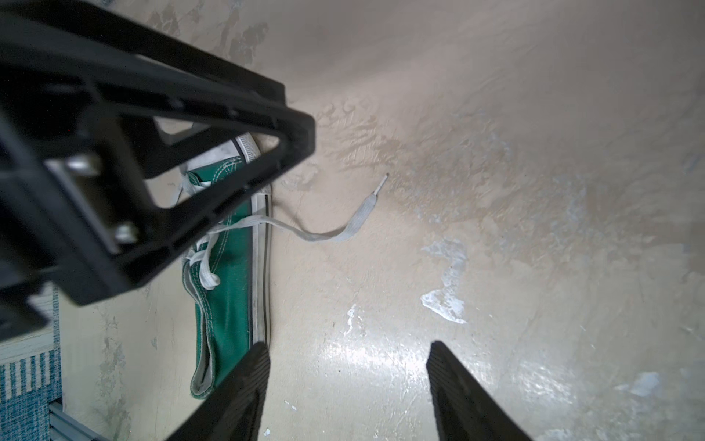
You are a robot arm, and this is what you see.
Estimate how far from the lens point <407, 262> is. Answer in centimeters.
20.2cm
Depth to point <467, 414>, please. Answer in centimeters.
6.6cm
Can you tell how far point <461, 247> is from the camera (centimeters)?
18.5cm
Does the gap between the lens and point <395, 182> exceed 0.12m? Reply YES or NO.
YES
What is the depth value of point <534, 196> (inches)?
6.5in
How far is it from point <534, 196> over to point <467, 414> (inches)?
5.9in
